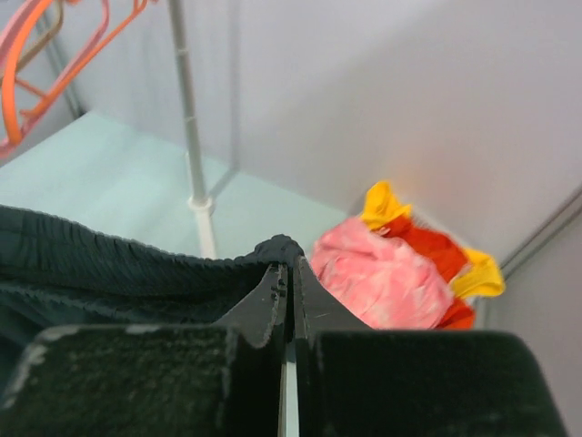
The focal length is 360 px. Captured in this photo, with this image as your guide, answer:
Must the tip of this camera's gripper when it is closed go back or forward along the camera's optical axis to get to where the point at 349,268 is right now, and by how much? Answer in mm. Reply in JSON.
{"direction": "forward", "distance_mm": 419}

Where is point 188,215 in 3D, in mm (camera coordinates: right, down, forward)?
(-244, -12, 815)

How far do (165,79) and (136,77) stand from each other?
0.299ft

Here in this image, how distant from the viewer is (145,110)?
924mm

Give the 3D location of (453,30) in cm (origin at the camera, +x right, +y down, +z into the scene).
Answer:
(23.6, -28.4, 52.5)

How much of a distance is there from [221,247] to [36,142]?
0.615m

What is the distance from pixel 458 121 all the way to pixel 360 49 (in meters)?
0.211

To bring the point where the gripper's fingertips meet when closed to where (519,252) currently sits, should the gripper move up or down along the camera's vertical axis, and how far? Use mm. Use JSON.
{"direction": "down", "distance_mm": 51}

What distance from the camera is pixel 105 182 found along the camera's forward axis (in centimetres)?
84.9

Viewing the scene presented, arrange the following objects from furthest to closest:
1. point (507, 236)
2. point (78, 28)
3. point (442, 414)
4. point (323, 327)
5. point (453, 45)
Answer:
point (78, 28) → point (507, 236) → point (453, 45) → point (323, 327) → point (442, 414)

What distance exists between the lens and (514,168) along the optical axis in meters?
0.633

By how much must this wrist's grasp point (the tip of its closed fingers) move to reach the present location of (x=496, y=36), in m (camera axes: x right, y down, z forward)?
(0.294, -0.283, 0.360)

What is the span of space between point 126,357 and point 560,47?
0.650m

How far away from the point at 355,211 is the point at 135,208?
51.3cm

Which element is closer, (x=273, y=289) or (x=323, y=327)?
(x=323, y=327)

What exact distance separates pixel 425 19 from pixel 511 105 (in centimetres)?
19.4

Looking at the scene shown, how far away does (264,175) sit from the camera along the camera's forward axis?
0.907 m

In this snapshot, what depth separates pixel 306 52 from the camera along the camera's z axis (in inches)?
25.12

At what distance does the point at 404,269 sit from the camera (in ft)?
1.895

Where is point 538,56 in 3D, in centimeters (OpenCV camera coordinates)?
(35.1, -23.6, 50.7)

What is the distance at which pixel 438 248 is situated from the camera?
0.707 m

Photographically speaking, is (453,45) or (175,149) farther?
(175,149)

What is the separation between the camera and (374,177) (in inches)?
30.45

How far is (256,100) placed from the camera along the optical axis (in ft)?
2.476

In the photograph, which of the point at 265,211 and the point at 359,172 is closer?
the point at 359,172

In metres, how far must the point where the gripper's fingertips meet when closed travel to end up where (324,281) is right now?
0.424

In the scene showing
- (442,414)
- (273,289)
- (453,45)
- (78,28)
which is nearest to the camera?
(442,414)
